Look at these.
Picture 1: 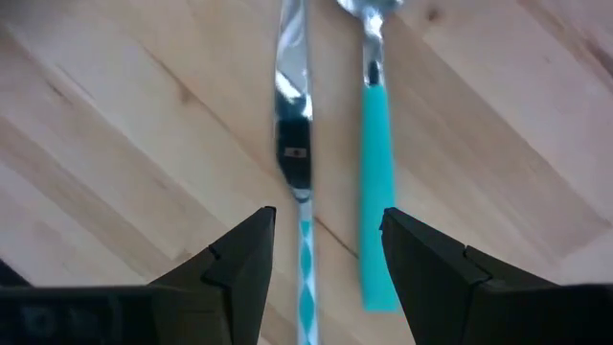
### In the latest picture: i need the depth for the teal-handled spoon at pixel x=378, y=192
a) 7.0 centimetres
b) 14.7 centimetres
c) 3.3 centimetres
b) 14.7 centimetres

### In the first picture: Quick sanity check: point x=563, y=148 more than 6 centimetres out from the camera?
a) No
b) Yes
b) Yes

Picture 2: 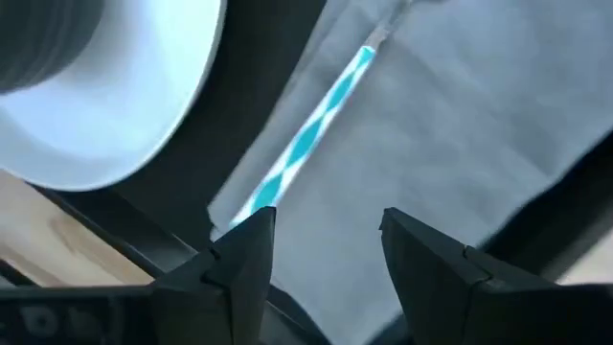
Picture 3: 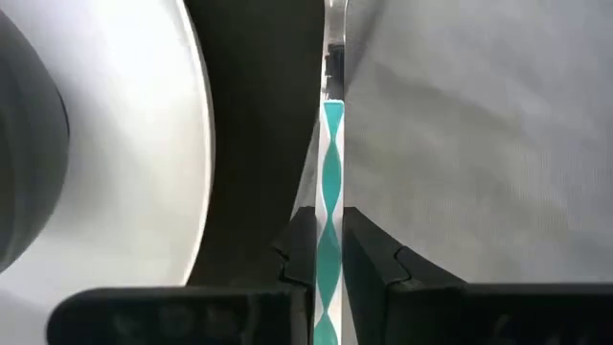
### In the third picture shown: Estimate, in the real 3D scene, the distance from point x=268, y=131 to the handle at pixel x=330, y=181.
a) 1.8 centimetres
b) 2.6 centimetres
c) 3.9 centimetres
c) 3.9 centimetres

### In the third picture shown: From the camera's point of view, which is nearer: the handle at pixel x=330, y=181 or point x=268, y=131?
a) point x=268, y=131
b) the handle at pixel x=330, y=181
b) the handle at pixel x=330, y=181

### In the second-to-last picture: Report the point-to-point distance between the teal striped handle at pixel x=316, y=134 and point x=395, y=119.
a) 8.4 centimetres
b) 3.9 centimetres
b) 3.9 centimetres

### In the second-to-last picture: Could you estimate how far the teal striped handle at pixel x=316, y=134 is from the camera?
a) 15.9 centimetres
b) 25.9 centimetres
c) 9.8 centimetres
a) 15.9 centimetres

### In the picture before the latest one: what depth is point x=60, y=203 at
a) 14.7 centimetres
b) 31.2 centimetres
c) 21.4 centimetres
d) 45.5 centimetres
c) 21.4 centimetres

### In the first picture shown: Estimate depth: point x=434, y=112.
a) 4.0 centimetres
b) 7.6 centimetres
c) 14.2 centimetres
c) 14.2 centimetres

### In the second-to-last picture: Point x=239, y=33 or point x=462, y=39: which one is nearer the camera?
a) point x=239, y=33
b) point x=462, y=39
b) point x=462, y=39

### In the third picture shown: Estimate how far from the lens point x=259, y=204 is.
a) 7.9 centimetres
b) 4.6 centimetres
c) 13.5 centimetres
c) 13.5 centimetres

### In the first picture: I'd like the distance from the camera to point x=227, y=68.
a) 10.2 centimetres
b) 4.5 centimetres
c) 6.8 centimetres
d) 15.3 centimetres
d) 15.3 centimetres

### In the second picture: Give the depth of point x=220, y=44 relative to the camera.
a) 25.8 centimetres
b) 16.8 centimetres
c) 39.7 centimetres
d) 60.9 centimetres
b) 16.8 centimetres

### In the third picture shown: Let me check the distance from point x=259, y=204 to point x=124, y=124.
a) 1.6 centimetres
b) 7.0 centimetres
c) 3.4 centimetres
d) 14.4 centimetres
b) 7.0 centimetres

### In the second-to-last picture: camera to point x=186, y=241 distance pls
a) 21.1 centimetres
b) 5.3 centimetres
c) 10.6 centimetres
a) 21.1 centimetres

